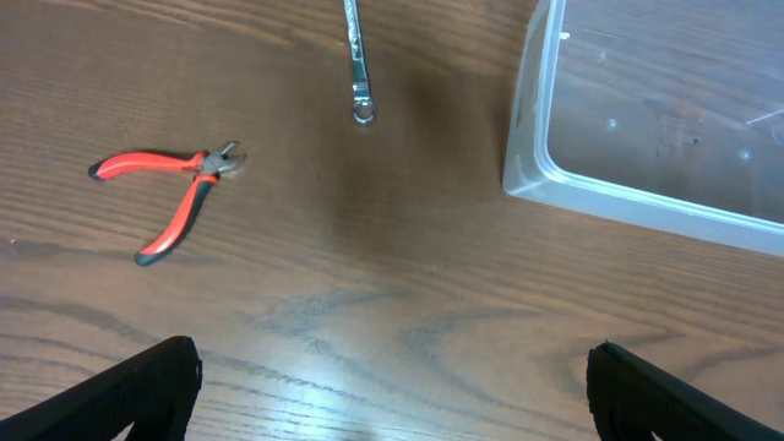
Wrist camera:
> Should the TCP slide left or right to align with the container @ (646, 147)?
right
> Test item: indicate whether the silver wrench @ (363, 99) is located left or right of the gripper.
left
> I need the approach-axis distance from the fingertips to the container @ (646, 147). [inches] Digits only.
10.0
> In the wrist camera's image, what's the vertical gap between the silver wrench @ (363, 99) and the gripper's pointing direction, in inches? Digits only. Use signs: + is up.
0.8
